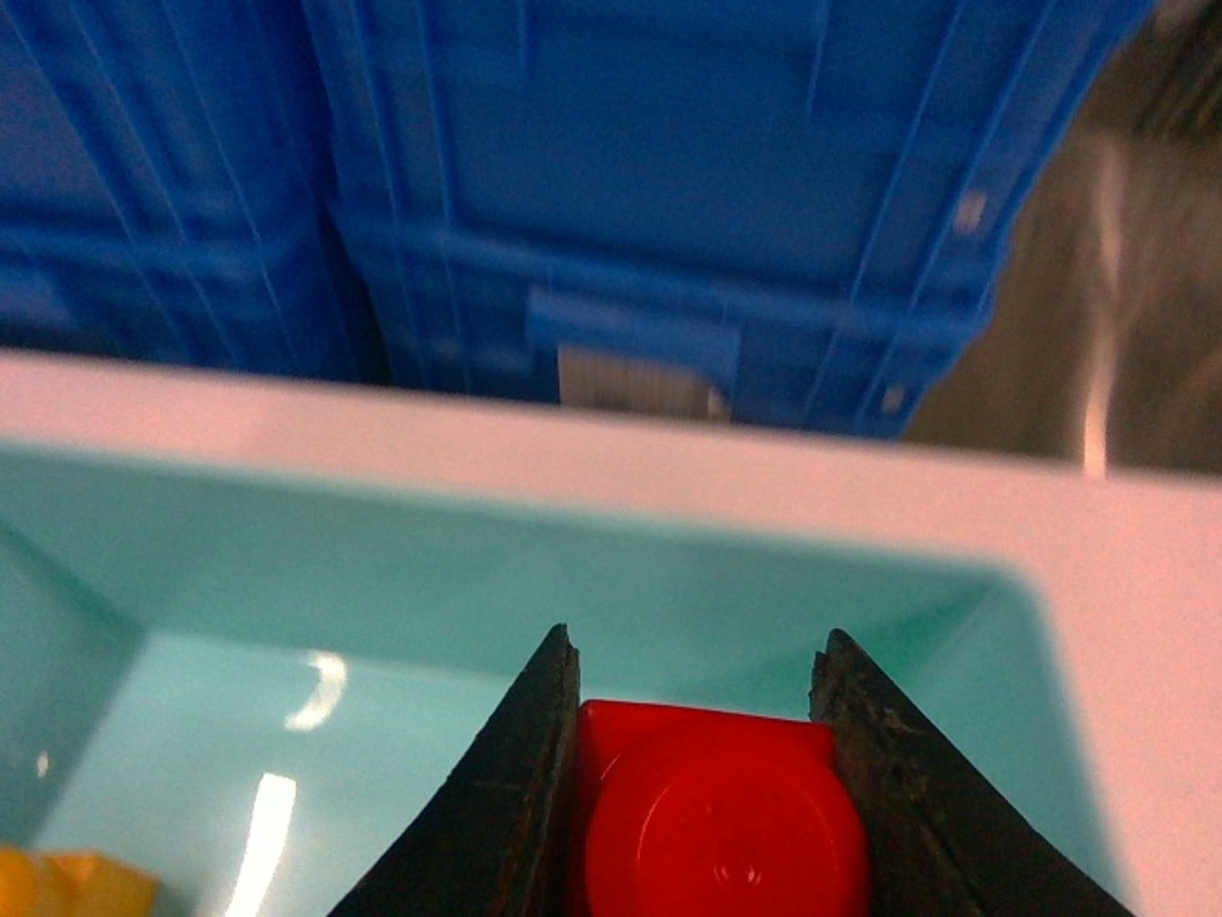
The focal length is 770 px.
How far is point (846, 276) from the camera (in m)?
0.34
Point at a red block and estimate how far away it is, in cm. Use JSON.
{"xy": [711, 812], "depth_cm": 7.0}
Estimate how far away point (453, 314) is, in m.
0.39
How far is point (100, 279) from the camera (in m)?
0.36
